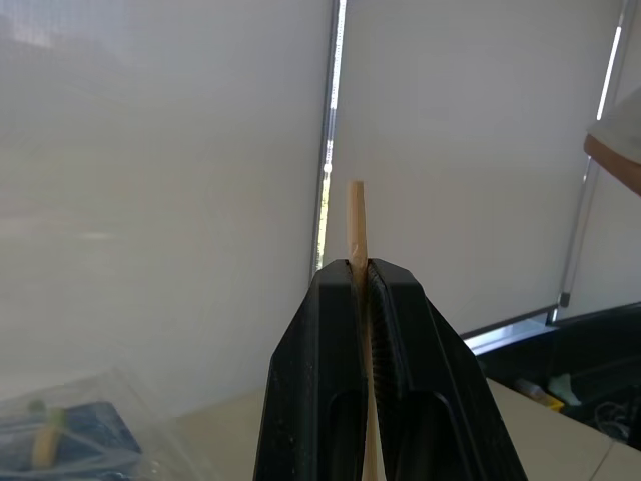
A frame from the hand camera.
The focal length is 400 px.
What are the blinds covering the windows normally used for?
They are used to block sunlight and give privacy.

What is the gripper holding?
A thin wooden stick

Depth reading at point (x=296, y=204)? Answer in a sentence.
The depth of point (x=296, y=204) is 66.1 cm.

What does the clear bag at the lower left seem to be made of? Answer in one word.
Plastic

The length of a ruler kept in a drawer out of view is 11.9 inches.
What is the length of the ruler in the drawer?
The ruler in the drawer is 11.9 inches long.

